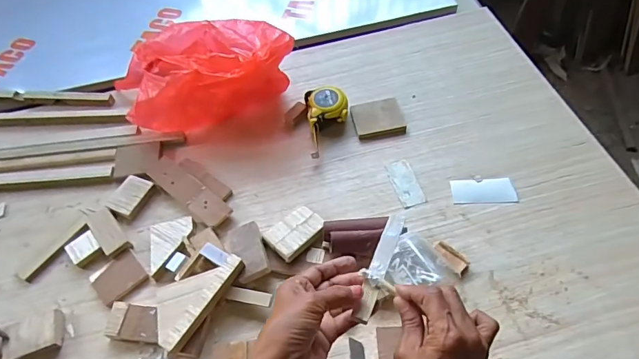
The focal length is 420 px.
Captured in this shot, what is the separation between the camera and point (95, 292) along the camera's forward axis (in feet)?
1.89

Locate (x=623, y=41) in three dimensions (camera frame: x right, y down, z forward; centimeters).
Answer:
(118.5, -53.8, 165.8)

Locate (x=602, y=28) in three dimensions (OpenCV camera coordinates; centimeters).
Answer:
(112.0, -59.9, 168.3)

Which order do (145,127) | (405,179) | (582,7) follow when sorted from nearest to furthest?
1. (405,179)
2. (145,127)
3. (582,7)

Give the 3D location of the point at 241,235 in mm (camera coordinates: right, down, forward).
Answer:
(-110, 79, 592)

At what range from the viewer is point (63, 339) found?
538mm

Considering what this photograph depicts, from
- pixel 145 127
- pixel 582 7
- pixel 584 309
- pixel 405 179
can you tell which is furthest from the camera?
pixel 582 7

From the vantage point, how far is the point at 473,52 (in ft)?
2.54

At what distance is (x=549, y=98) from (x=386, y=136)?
0.902ft

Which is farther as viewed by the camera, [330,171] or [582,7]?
[582,7]

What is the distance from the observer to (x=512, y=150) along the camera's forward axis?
2.156 ft

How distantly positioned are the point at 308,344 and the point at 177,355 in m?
0.26

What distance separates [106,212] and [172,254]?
0.13 metres

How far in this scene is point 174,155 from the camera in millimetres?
692

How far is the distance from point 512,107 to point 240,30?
465 mm

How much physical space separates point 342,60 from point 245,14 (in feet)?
4.69

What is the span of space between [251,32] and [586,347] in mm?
641

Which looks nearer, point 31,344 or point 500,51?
point 31,344

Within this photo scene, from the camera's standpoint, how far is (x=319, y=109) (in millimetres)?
685

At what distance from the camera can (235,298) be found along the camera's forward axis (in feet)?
1.82

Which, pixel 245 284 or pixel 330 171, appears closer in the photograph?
pixel 245 284

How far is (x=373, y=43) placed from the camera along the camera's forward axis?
0.82 metres

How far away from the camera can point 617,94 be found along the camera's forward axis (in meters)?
1.63
